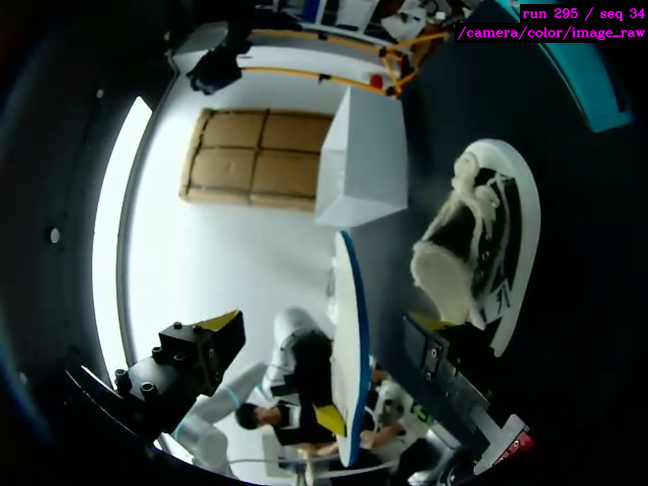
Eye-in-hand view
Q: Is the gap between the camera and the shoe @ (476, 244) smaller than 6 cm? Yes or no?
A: No.
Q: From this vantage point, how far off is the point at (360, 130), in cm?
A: 41 cm.
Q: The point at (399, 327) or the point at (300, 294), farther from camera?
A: The point at (300, 294).
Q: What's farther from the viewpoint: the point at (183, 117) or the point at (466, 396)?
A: The point at (183, 117).
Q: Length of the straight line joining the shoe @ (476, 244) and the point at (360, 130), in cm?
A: 36 cm.
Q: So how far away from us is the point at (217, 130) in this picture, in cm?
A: 142 cm.
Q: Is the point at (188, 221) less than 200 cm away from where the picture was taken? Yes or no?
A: Yes.
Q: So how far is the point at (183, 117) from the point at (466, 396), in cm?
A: 229 cm.
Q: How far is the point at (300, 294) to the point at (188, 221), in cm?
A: 105 cm.
